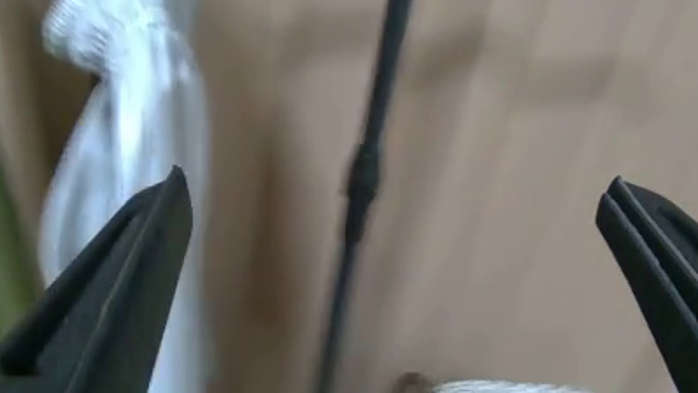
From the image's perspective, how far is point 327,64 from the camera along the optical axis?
78.6 centimetres

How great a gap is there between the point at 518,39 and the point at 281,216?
44.3 centimetres

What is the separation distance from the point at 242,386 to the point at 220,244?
0.38m

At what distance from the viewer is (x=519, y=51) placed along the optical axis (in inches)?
32.27

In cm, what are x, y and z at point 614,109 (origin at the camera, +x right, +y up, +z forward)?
(39.8, 13.0, 85.6)

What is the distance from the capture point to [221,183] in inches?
34.22

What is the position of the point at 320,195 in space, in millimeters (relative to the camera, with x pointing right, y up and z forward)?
(-46, 1, 909)

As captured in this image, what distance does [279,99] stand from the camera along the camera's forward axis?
803 millimetres

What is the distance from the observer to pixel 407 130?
0.86 metres

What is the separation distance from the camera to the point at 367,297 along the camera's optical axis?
1.04 m

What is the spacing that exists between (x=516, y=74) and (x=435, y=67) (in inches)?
4.73

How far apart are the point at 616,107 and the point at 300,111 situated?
0.47 metres

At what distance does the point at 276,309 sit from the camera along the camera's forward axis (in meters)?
1.04

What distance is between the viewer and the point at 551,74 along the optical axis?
2.727 ft

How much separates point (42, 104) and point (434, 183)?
1.862ft

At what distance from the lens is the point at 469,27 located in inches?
31.35

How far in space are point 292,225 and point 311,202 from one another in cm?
5.4

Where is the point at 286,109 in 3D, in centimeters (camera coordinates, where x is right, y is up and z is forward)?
(-8.8, 12.1, 81.3)
